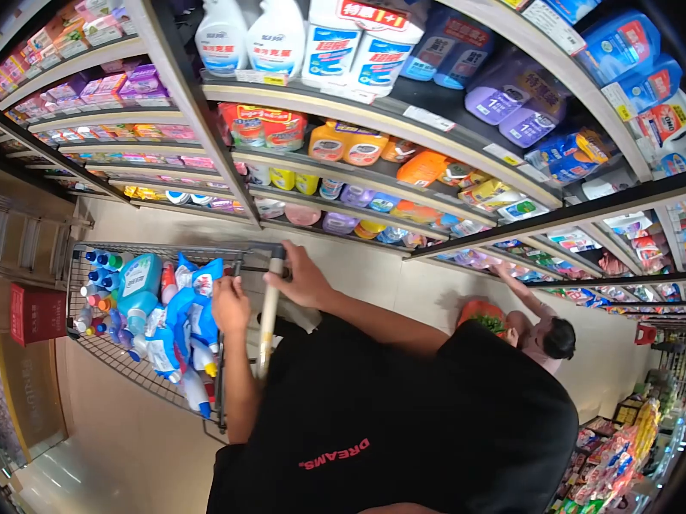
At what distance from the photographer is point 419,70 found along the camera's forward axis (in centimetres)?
42.4

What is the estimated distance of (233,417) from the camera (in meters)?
0.382

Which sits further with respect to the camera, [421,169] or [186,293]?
[421,169]

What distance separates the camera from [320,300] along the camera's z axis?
0.503 metres

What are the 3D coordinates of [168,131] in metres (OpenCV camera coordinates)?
(-0.502, -0.369, 0.579)

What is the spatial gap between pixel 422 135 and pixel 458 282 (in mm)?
1567

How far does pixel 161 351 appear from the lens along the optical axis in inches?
20.88

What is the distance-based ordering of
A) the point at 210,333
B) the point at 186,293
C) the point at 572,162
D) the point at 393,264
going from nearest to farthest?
the point at 572,162
the point at 186,293
the point at 210,333
the point at 393,264

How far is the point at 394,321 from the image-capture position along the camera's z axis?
46.1cm

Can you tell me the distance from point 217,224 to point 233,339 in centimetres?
117.1

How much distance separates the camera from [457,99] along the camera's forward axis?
0.473 metres

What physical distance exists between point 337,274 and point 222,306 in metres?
1.187

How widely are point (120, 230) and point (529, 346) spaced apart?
2738 mm

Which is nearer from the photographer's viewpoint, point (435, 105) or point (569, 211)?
point (435, 105)

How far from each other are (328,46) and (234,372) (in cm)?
57.9

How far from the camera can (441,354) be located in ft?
1.256

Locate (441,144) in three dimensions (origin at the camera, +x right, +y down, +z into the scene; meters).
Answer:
(0.195, -0.223, 0.466)

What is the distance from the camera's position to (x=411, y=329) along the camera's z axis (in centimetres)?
44.2

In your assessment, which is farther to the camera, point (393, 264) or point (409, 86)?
point (393, 264)

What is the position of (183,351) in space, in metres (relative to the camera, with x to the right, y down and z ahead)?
(-0.404, 0.240, 0.553)

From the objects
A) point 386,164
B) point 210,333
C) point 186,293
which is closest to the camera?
point 186,293

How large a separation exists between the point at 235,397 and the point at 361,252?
4.071 feet

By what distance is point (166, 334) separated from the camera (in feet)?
1.741
